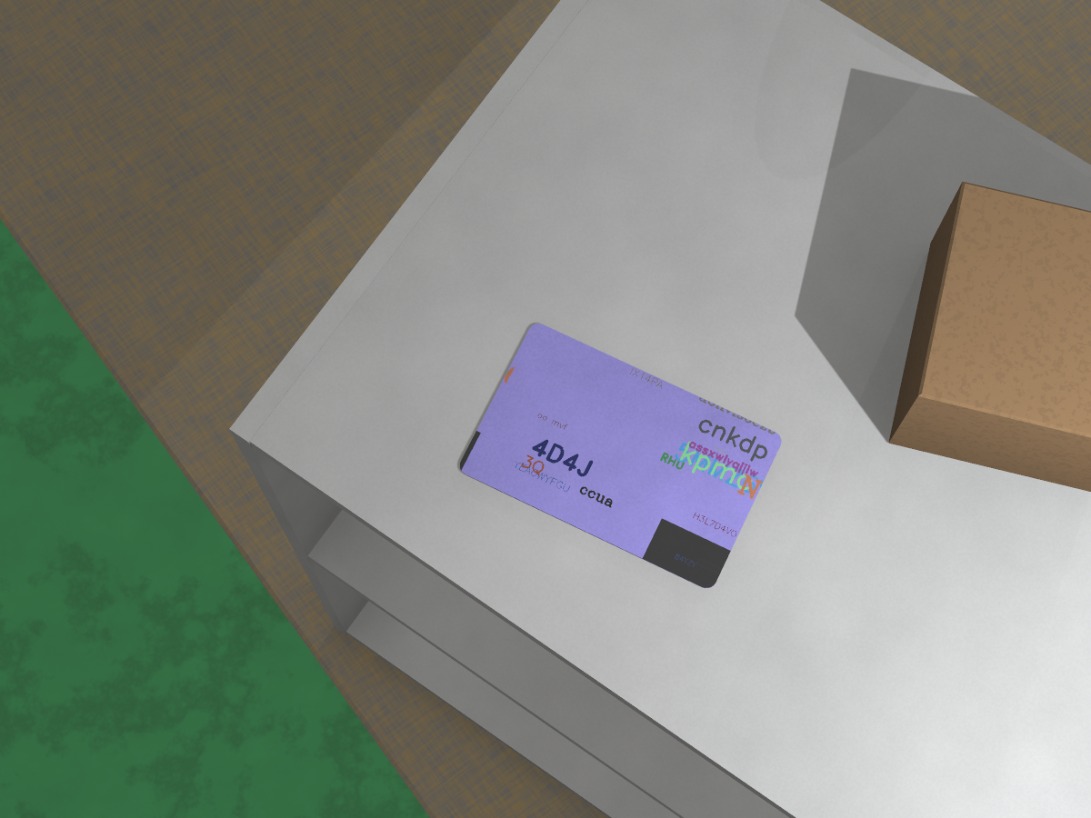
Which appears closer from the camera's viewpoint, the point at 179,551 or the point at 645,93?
the point at 645,93

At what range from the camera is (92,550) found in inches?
67.98

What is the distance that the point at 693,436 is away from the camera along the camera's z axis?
0.605 metres

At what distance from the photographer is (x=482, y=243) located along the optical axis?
2.048ft

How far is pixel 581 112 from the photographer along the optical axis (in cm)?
63.8

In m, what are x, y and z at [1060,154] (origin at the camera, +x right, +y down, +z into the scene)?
(0.166, -0.082, 0.634)

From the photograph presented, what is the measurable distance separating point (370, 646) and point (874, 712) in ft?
1.231

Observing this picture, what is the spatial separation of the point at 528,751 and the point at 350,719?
0.811 metres

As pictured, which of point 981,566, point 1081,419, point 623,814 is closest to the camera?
point 1081,419

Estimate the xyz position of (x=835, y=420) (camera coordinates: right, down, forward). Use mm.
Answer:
(90, 4, 608)

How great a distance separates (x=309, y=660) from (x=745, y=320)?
1.141 m

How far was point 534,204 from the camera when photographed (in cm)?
62.8

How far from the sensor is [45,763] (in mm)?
1673

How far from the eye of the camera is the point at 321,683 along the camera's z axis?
66.69 inches

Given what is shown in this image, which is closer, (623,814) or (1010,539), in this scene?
(1010,539)

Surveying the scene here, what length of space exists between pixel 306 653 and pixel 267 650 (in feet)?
0.112

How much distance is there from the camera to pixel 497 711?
90.3 cm

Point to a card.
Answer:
[621,454]
